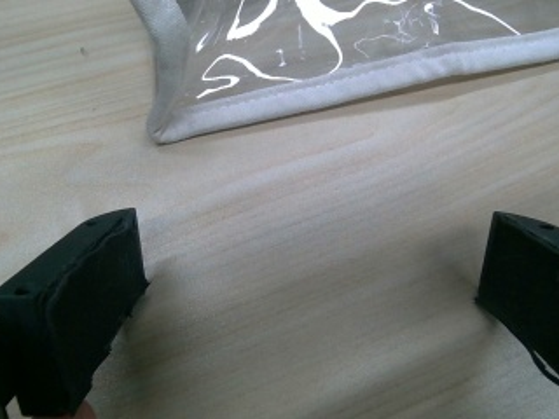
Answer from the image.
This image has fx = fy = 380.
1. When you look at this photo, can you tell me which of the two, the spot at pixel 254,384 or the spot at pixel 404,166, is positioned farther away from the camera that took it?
the spot at pixel 404,166
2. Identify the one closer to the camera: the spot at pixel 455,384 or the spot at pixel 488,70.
the spot at pixel 455,384
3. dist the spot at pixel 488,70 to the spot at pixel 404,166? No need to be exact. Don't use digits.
six centimetres
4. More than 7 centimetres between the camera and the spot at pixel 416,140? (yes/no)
yes
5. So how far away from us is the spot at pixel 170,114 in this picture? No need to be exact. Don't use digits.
thirteen centimetres
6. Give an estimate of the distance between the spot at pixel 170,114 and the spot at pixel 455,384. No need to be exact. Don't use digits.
eleven centimetres
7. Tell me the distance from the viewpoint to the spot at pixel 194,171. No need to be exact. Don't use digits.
twelve centimetres
